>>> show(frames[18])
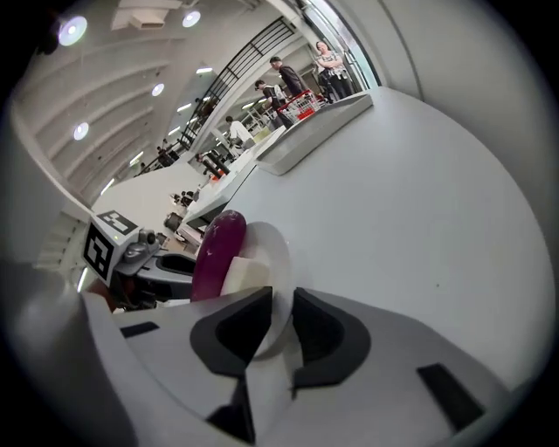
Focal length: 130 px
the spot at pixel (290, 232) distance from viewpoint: 6.4 inches
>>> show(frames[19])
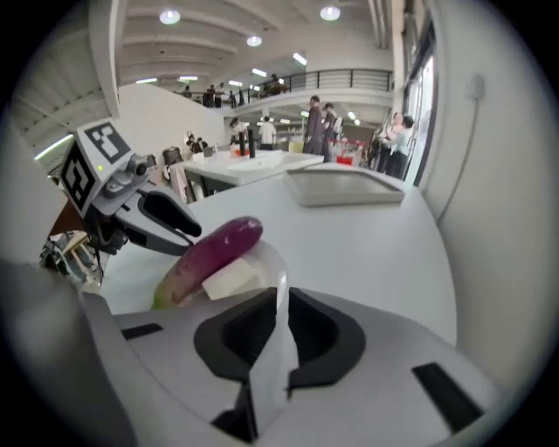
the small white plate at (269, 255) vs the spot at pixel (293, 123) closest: the small white plate at (269, 255)
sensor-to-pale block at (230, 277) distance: 5.1 inches
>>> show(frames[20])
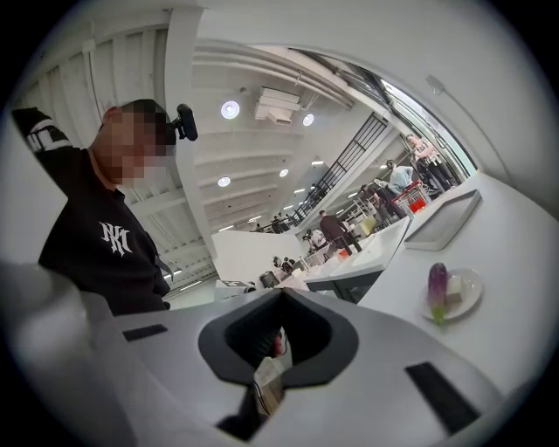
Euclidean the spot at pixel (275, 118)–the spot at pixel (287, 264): 177.6 inches
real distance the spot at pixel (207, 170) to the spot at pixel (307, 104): 163.2 inches
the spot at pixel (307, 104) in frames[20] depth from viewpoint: 143.0 inches
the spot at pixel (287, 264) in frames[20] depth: 156.2 inches
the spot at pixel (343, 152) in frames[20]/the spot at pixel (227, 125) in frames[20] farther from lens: the spot at pixel (343, 152) in frames[20]
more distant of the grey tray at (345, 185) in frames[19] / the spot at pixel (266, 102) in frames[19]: the spot at pixel (266, 102) in frames[19]
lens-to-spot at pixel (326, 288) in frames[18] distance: 3.7 inches
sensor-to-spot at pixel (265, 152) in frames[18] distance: 18.6 inches
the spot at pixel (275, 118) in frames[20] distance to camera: 134.0 inches
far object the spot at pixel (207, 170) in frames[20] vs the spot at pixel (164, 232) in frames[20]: the spot at pixel (207, 170) in frames[20]
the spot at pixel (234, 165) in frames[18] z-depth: 35.3 inches
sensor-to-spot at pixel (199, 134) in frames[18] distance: 159.8 inches
